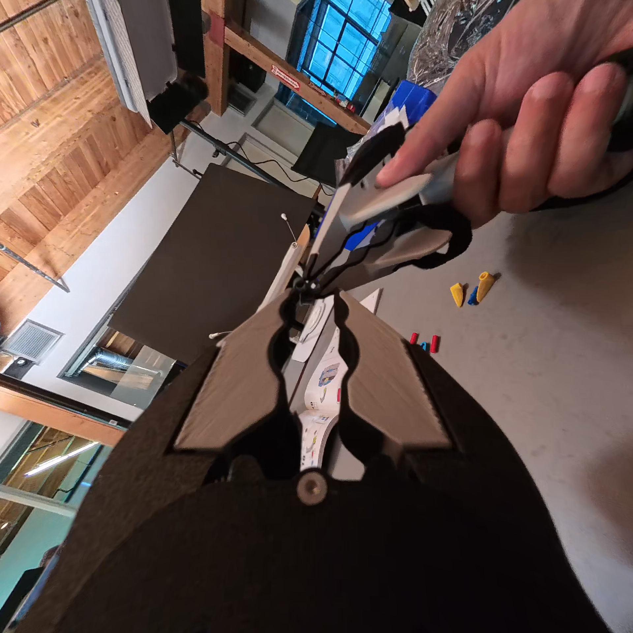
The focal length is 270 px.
The open instruction booklet near 323,387 lies at roughly thirty-seven centimetres from the camera.
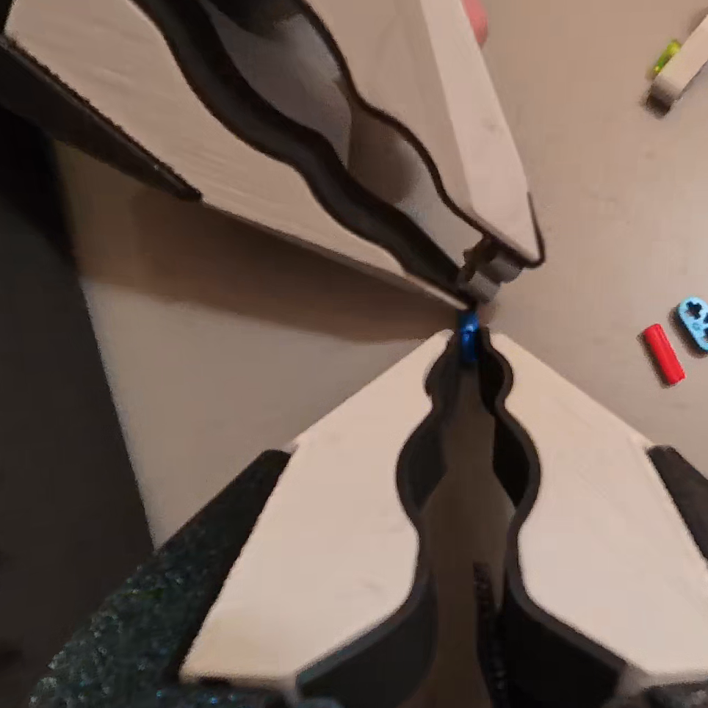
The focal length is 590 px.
The spot at 247,354 lies at roughly seventeen centimetres from the camera.
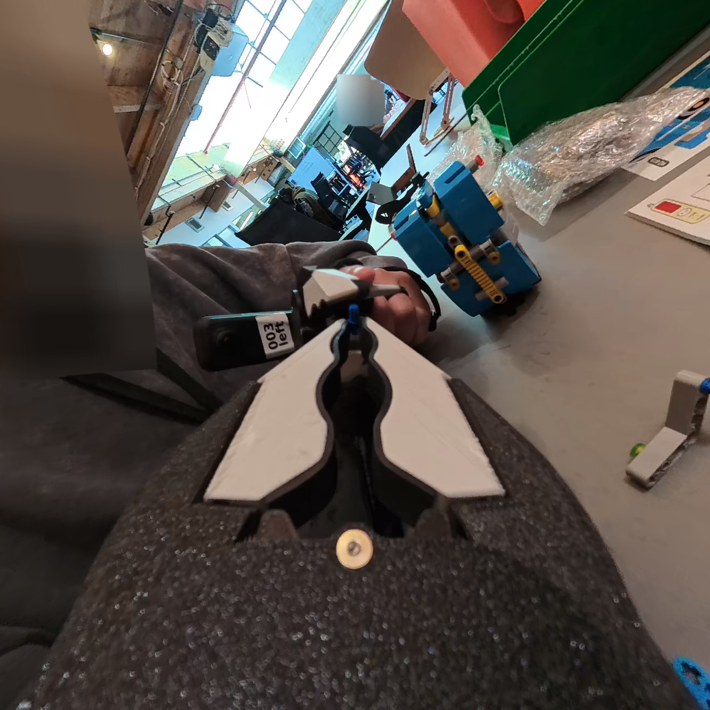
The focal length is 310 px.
The grey bracket near 670,434 lies at roughly thirteen centimetres from the camera.
